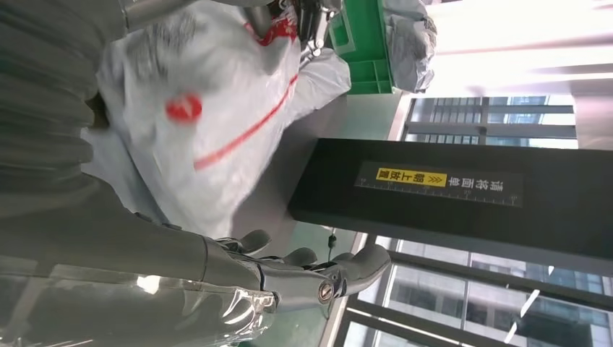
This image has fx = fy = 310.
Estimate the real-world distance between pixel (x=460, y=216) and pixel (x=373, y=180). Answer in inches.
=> 4.5
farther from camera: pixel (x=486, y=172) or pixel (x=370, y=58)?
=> pixel (x=370, y=58)
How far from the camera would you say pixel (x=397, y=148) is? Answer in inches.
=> 17.2
